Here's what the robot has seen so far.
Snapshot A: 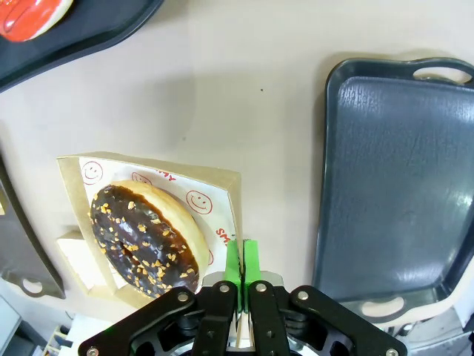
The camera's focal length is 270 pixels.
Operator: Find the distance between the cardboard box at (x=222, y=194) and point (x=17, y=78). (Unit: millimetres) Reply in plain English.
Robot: Around 341 millimetres.
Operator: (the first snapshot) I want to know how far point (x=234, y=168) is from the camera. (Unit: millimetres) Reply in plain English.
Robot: Looks like 301 millimetres.
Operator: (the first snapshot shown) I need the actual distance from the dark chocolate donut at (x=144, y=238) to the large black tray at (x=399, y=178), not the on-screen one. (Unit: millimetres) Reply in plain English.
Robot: About 286 millimetres, straight-line.
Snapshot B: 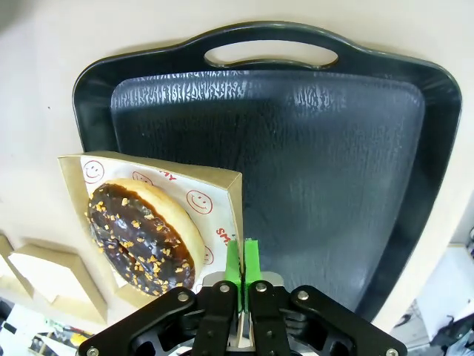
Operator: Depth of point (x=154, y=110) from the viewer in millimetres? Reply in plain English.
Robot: I'd say 191 millimetres.
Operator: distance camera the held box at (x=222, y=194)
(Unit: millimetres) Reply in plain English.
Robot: Approximately 138 millimetres.
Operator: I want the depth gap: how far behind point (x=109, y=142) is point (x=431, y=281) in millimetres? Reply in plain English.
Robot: 1248 millimetres, approximately.
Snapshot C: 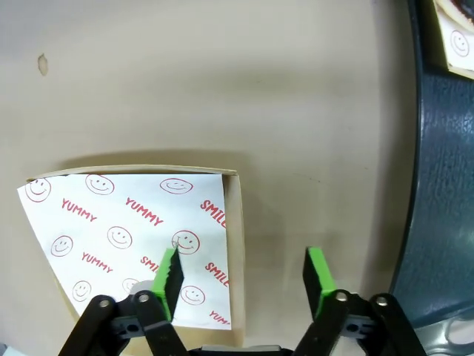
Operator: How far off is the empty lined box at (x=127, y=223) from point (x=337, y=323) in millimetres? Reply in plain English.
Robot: I'd say 134 millimetres.
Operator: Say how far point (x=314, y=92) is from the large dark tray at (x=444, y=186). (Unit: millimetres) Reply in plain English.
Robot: It comes to 108 millimetres.
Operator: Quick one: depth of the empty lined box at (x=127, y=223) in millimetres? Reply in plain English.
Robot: That's 160 millimetres.
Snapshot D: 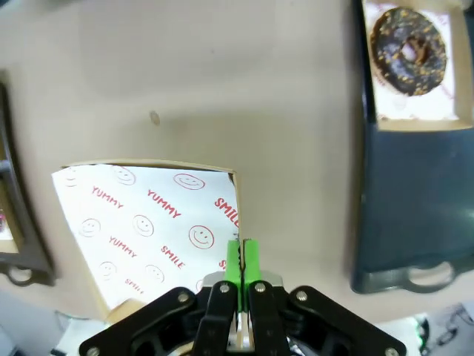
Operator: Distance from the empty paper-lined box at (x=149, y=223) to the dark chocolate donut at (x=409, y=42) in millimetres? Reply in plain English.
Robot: Somewhere around 280 millimetres.
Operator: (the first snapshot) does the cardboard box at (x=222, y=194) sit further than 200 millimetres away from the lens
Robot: Nope
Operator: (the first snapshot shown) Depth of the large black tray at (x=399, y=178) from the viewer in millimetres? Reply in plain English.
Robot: It's 282 millimetres away.
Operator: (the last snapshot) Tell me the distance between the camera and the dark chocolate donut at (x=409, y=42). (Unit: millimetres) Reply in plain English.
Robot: 199 millimetres or so.
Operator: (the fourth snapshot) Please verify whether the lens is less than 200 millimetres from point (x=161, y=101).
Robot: Nope
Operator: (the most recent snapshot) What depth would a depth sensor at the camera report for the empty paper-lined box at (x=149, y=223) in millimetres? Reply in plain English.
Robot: That's 154 millimetres.
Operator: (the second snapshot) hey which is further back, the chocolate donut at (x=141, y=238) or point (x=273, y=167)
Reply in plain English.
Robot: Point (x=273, y=167) is deeper.
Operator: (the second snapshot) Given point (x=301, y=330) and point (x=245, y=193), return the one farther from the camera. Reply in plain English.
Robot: Point (x=245, y=193) is the farther one.
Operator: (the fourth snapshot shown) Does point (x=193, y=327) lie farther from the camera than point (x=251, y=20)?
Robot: Nope
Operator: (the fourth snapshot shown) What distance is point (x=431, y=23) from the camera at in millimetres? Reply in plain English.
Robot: 188 millimetres or so.
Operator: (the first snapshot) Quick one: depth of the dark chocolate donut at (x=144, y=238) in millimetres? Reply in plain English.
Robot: The dark chocolate donut at (x=144, y=238) sits about 140 millimetres away.
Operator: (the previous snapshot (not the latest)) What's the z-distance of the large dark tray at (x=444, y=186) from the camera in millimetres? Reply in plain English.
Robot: I'd say 140 millimetres.
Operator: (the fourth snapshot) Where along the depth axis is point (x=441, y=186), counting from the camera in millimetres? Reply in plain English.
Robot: Depth: 277 millimetres.
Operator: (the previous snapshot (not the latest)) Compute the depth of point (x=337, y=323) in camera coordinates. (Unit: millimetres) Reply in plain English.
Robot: Roughly 82 millimetres from the viewpoint.
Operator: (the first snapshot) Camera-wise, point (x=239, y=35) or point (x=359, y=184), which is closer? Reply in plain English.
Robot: Point (x=239, y=35), by the look of it.
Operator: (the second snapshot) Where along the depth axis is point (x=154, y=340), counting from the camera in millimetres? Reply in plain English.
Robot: Roughly 81 millimetres.
